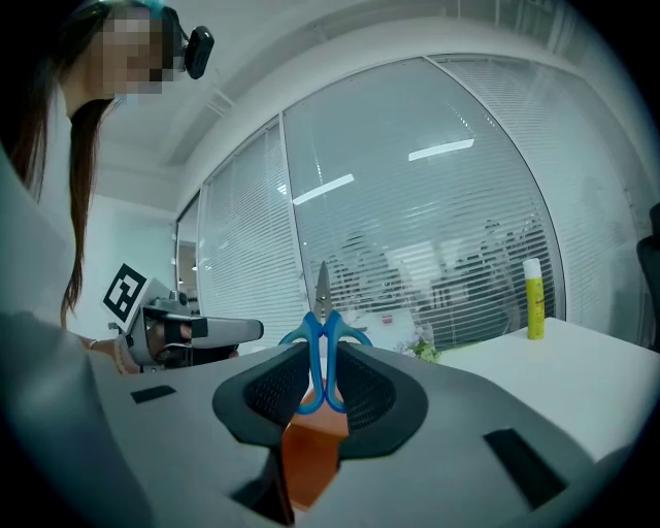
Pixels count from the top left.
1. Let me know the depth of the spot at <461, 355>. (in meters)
About 0.372 meters
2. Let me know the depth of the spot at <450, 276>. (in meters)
About 0.463 meters
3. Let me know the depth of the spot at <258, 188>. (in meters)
About 0.872 meters
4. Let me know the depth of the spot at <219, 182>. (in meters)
About 1.125 meters
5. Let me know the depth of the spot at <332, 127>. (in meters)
About 0.679 meters
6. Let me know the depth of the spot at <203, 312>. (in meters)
About 1.077 meters
